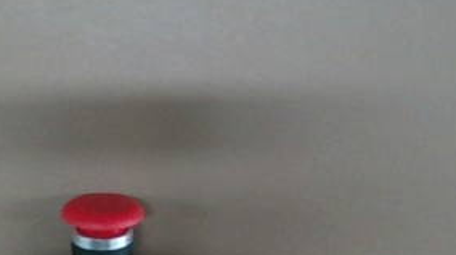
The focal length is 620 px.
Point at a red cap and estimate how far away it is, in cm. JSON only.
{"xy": [98, 214], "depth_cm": 28.9}
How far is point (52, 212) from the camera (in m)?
0.313
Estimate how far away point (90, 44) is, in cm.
29.3
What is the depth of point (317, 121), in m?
0.305
